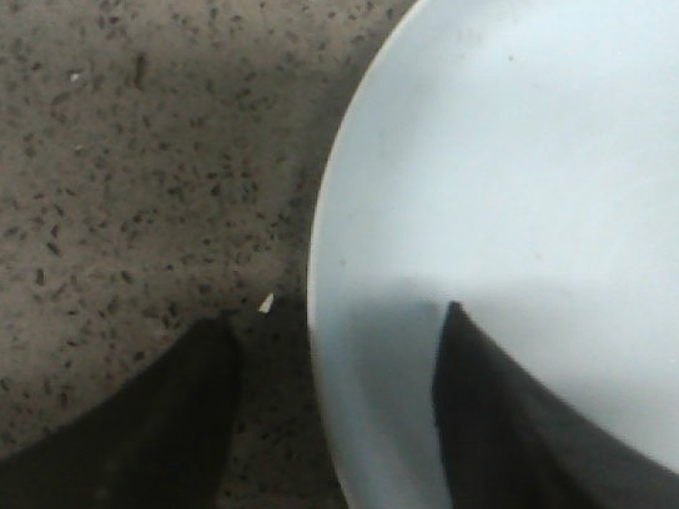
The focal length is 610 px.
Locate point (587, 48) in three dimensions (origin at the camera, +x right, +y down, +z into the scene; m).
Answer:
(0.060, -0.050, 0.147)

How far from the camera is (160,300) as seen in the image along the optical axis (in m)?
0.134

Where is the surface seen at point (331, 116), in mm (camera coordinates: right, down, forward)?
(-2, -33, 143)

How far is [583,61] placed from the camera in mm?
147

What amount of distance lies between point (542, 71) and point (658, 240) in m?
0.049

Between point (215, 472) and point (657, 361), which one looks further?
point (657, 361)

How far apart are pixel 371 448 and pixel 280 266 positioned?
0.044 metres

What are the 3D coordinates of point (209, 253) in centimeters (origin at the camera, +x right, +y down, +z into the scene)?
(-2.9, 0.0, 13.6)

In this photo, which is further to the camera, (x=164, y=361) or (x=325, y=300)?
(x=325, y=300)

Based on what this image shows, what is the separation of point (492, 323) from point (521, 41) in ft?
0.217

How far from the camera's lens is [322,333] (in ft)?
0.424

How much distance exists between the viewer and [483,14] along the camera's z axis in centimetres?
13.7

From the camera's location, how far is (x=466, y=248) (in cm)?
14.1

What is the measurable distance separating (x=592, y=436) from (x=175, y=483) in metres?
0.058

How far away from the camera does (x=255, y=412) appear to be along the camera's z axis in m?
0.134

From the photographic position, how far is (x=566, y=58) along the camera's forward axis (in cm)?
14.6

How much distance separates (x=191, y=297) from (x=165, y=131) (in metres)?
0.038

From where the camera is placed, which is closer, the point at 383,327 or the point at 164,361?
the point at 164,361

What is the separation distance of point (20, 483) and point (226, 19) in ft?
0.358

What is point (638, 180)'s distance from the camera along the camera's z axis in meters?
0.149

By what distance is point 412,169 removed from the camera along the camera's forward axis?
0.137 m
